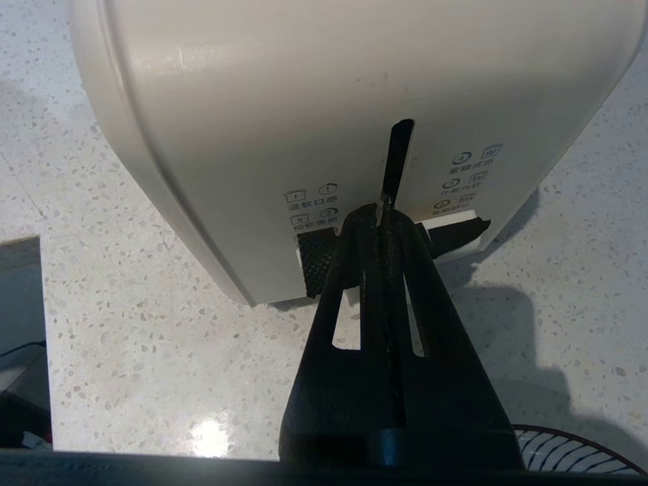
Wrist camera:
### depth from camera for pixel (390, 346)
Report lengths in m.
0.08m

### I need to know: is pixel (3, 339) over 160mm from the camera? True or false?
True

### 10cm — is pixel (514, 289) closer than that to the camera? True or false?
False

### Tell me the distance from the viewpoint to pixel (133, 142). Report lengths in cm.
9cm

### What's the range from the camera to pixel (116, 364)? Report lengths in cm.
22cm

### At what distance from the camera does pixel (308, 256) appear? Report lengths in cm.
12cm

